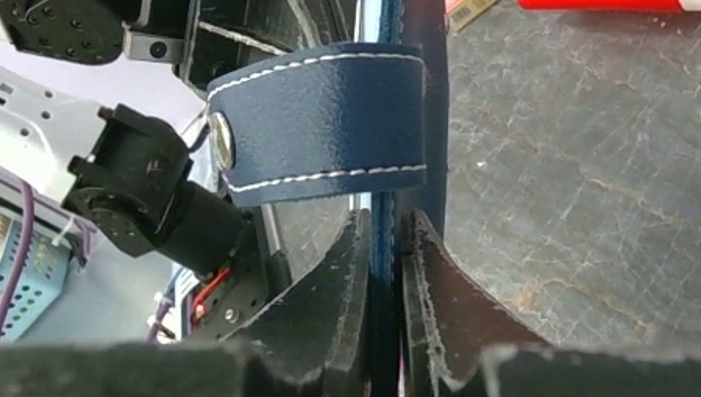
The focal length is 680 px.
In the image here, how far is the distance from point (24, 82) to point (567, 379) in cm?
50.9

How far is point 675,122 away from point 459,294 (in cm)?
27.3

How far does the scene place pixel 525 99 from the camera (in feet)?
1.357

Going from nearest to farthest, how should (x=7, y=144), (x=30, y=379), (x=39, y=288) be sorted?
(x=30, y=379), (x=7, y=144), (x=39, y=288)

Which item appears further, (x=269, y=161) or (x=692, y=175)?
(x=692, y=175)

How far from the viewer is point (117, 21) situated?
321mm

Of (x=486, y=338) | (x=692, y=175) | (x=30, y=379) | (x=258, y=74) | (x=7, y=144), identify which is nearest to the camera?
(x=30, y=379)

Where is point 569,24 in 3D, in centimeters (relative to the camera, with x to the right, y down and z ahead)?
(14.1, -11.2, 41.8)

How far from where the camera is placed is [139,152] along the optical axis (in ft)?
1.628

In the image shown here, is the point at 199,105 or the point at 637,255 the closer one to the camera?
the point at 637,255

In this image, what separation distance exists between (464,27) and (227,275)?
0.270 meters

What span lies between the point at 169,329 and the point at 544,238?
36.2 cm

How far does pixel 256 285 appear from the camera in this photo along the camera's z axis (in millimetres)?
512

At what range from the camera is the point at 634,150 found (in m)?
0.331

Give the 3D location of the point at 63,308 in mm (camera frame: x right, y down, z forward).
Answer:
(-333, 127, 820)

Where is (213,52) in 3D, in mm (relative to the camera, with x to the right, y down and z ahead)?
(-46, -50, 230)

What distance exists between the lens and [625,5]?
0.349 m

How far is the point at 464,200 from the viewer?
40.5cm

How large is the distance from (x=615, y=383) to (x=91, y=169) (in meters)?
0.477

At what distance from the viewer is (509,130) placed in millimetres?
409

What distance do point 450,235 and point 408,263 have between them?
11.43 inches

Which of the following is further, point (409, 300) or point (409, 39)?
point (409, 39)

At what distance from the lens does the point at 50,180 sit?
47.5 centimetres
